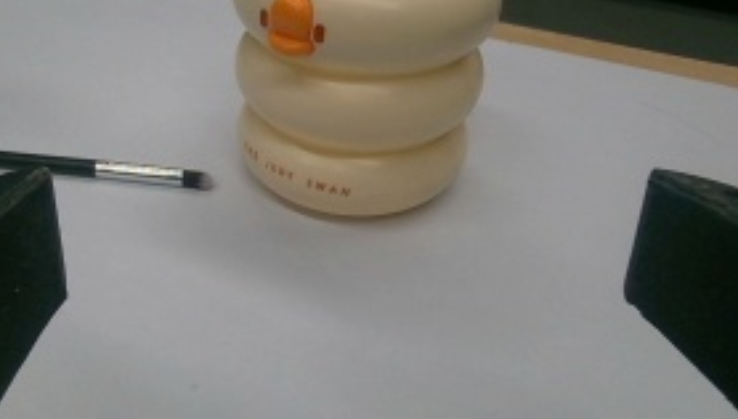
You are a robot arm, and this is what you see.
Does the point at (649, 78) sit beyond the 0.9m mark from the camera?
No

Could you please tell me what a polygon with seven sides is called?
A heptagon

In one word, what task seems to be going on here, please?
Grasping

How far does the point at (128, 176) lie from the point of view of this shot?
0.247m, roughly.

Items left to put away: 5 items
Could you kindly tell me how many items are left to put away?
There are 5 items left to put away.

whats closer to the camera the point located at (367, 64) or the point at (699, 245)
I'd say the point at (699, 245).

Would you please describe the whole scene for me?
A cream-coloured object made of stacked rounded rings, with an orange beak-like shape and small printed lettering, stands on a white surface. To its left lies a small brush with a dark handle, a silver metal band and dark bristles. Two dark gripper jaws reach in from the left and right edges of the photo.

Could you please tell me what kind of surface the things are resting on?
They are resting on a plain, flat white surface that looks like a tabletop.

